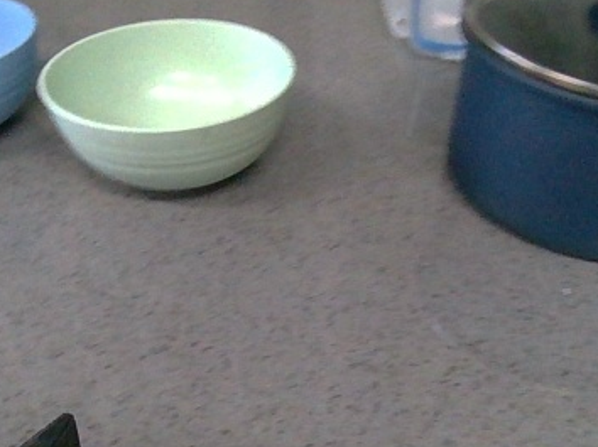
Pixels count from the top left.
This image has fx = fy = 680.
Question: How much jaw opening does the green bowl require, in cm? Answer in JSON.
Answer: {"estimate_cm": 11.7}

